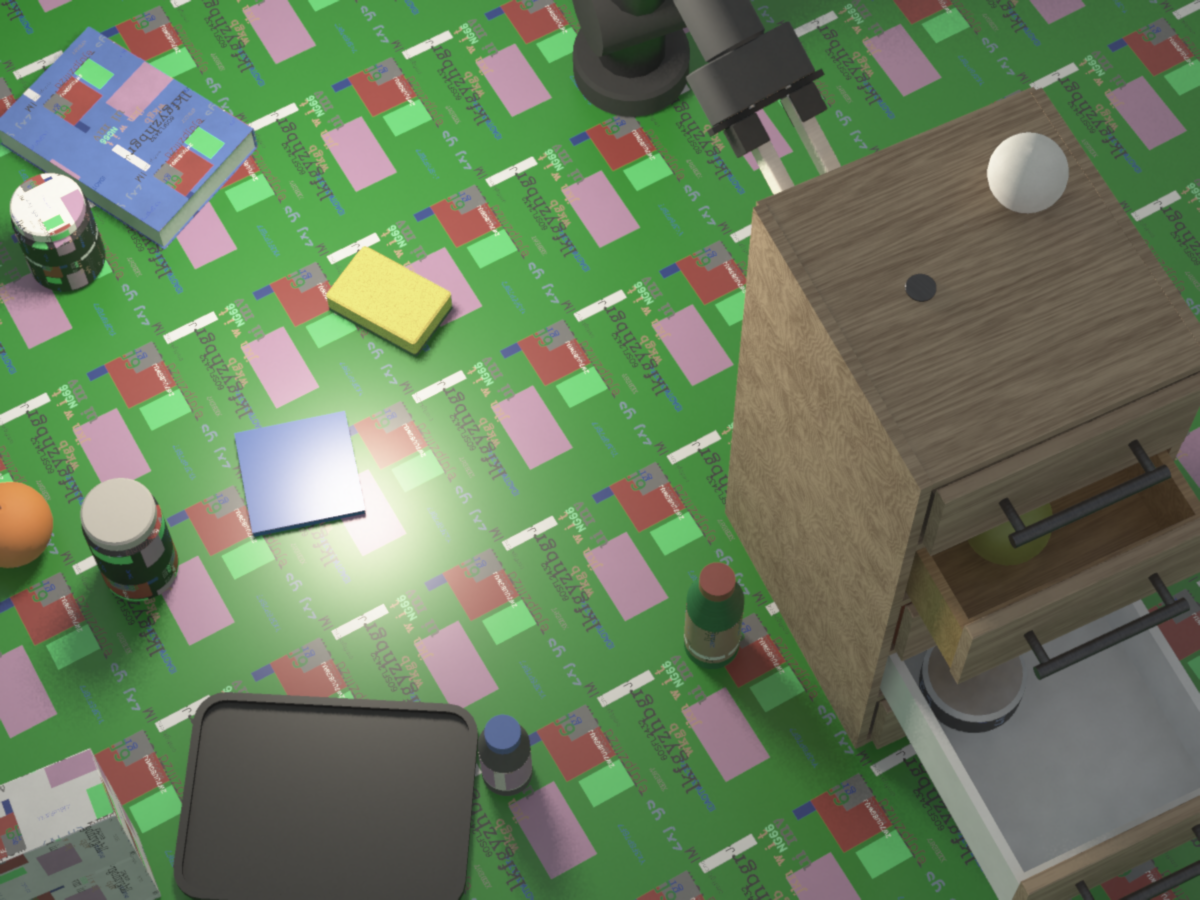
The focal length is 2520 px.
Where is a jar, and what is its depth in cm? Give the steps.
Location: (57, 232)
Edge pixels: (35, 176), (79, 287)
Span in pixels = √((79 − 35)² + (287 − 176)²) = 119 px
Physical span ≈ 11.5 cm
Depth = focal length × physical span ÷ span in pixels = 2520 × 11.5 ÷ 119 = 243.5 cm
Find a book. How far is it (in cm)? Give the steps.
Location: (127, 136)
Edge pixels: (38, 79), (215, 193)
Span in pixels = √((215 − 38)² + (193 − 79)²) = 211 px
Physical span ≈ 21.2 cm
Depth = focal length × physical span ÷ span in pixels = 2520 × 21.2 ÷ 211 = 253.2 cm
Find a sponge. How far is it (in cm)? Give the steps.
Location: (389, 301)
Edge pixels: (341, 274), (438, 327)
Span in pixels = √((438 − 341)² + (327 − 274)²) = 111 px
Physical span ≈ 10.5 cm
Depth = focal length × physical span ÷ span in pixels = 2520 × 10.5 ÷ 111 = 238.4 cm
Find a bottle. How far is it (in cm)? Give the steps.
Location: (714, 617)
Edge pixels: (686, 612), (742, 618)
Span in pixels = √((742 − 686)² + (618 − 612)²) = 56 px
Physical span ≈ 4.8 cm
Depth = focal length × physical span ÷ span in pixels = 2520 × 4.8 ÷ 56 = 216.0 cm
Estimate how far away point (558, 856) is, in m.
2.134
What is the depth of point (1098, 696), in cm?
207.3
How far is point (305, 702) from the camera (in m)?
2.186
